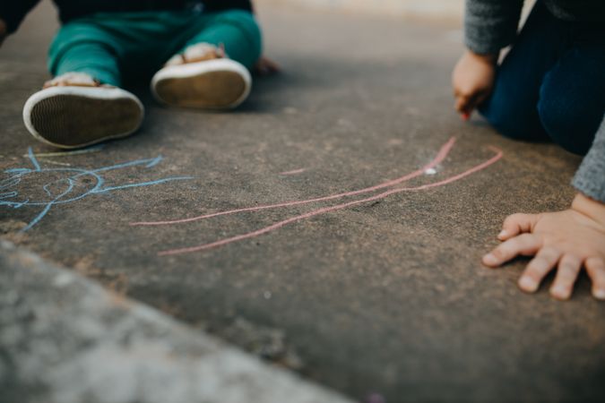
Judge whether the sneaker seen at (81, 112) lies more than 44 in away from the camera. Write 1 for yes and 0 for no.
0
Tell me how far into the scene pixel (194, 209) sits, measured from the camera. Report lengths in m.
About 0.612 m.
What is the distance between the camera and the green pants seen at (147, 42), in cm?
About 90.5 cm.
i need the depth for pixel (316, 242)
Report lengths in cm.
About 57.2 cm.
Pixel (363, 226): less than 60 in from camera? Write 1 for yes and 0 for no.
1
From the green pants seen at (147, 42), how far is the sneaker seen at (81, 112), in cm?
About 24.9 cm.
